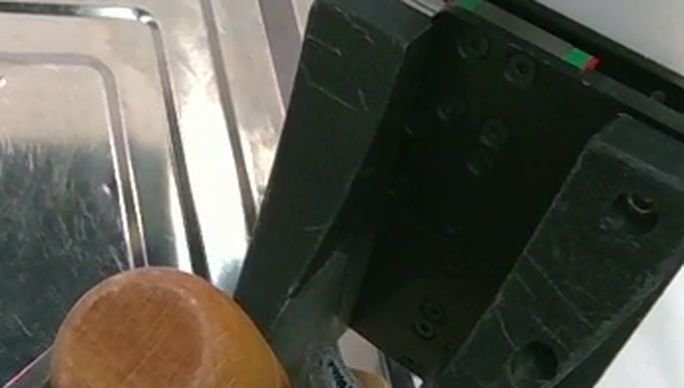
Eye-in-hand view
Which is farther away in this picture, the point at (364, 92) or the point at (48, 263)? The point at (48, 263), by depth.
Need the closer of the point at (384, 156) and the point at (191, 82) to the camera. The point at (384, 156) is nearer.
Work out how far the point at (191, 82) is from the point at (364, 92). That's roughly 16.4 cm.
